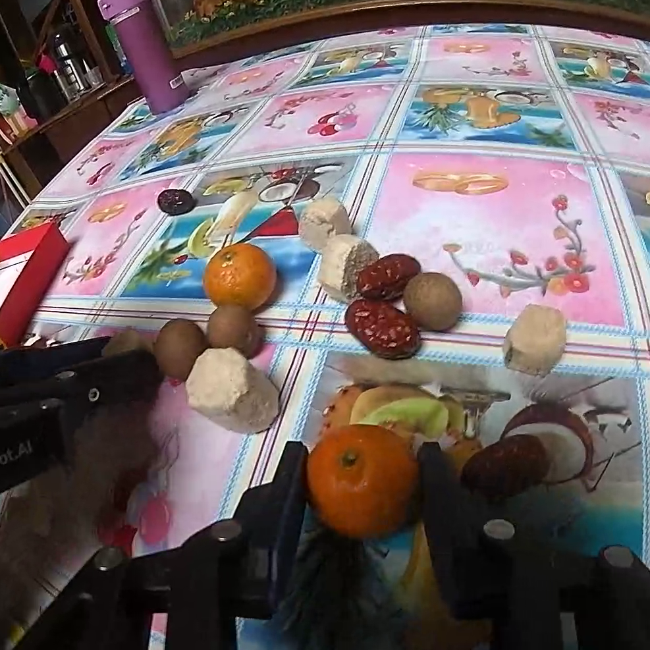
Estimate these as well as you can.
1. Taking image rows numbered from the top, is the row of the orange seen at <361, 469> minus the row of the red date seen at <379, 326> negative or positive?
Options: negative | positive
positive
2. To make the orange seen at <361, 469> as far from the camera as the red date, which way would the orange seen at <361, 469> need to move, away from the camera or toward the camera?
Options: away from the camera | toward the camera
away from the camera
